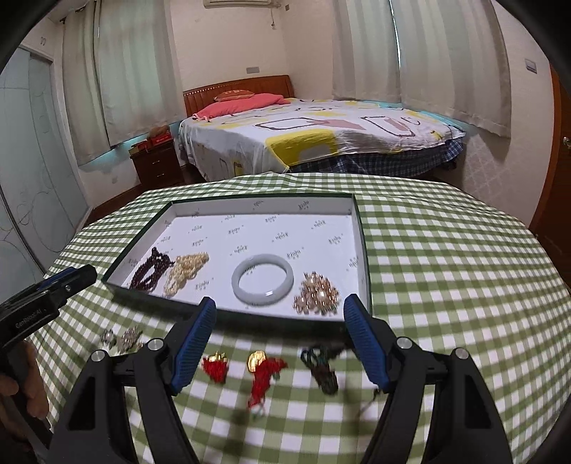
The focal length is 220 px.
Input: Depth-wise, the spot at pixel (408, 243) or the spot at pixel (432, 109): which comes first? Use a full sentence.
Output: In the comparison between the spot at pixel (408, 243) and the spot at pixel (432, 109), the closer to the camera is the spot at pixel (408, 243).
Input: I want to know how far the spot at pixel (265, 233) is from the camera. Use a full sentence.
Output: The distance from the camera to the spot at pixel (265, 233) comes out to 31.6 centimeters.
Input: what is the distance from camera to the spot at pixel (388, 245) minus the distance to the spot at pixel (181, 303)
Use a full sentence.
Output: From the camera, the spot at pixel (388, 245) is more distant than the spot at pixel (181, 303) by 7.5 centimeters.
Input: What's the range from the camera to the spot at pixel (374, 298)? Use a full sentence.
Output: In this image, the depth of the spot at pixel (374, 298) is roughly 20.8 centimeters.
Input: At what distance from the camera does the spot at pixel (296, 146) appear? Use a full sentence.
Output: The spot at pixel (296, 146) sits 54.2 centimeters from the camera.
